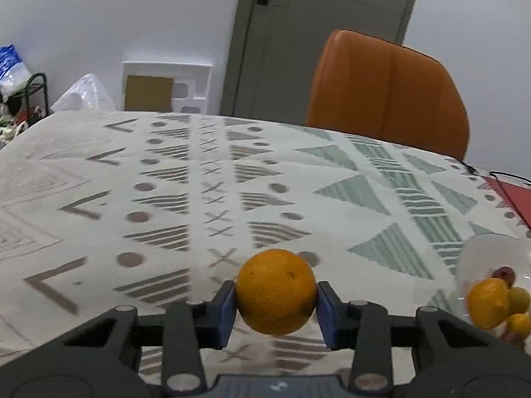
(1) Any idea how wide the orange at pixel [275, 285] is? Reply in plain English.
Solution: Best guess: 3.4 cm.
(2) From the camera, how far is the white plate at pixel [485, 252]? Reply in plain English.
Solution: Estimated at 23.9 cm.
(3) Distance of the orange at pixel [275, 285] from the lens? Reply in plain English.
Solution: Roughly 12.6 cm from the viewpoint.
